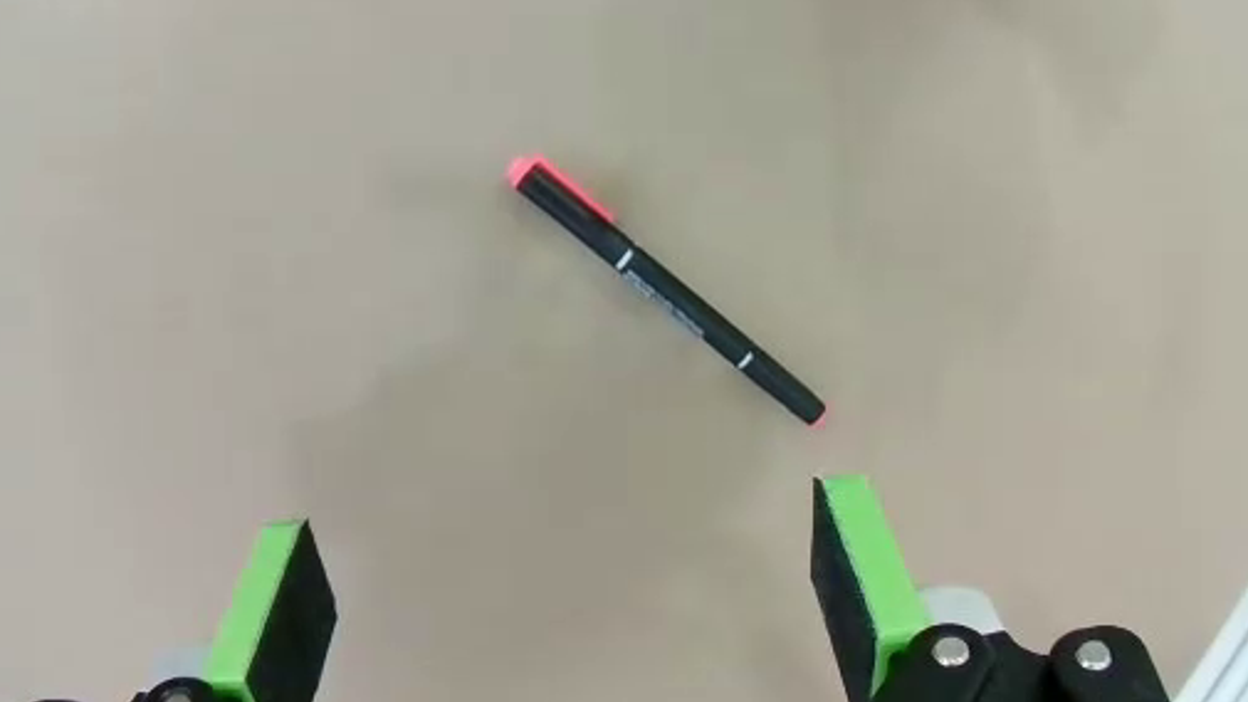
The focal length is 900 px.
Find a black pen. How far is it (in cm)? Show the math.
Pixel: (666, 292)
Edges: (514, 162), (823, 412)
Span in pixels = √((823 - 514)² + (412 - 162)²) = 397 px
Actual span ≈ 13.5 cm
Distance from the camera = focal length · actual span / span in pixels = 900 · 13.5 / 397 = 30.6 cm
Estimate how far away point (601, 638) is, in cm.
30.1
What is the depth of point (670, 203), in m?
0.303
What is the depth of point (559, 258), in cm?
30.3
